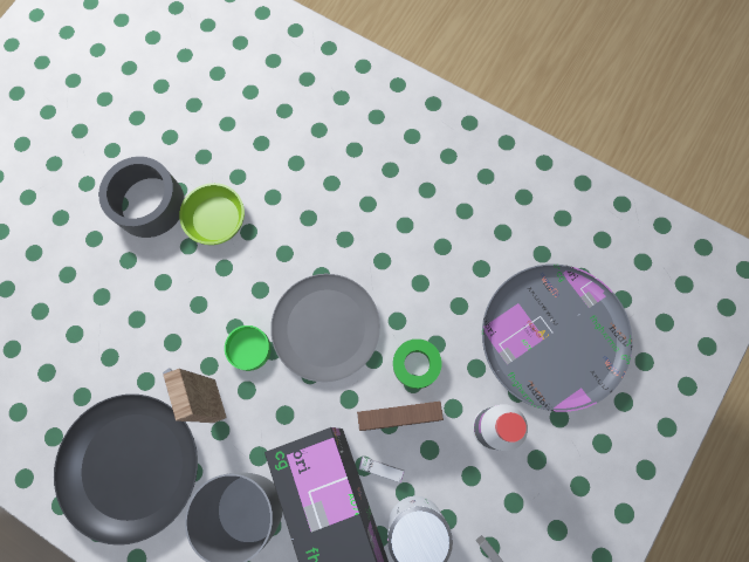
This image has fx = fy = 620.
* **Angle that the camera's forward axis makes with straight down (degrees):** 14°
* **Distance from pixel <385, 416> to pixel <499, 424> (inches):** 5.4 in
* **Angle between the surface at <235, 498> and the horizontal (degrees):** 0°
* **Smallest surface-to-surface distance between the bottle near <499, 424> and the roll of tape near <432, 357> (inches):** 2.6 in
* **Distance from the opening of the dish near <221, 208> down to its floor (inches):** 0.8 in
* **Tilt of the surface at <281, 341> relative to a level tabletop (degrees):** 25°
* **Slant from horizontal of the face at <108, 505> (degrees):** 0°
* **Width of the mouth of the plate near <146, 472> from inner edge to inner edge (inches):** 6.7 in
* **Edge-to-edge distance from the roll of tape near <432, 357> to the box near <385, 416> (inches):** 0.8 in
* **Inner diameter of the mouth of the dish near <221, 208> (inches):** 3.1 in
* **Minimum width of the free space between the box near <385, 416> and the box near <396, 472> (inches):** 1.2 in
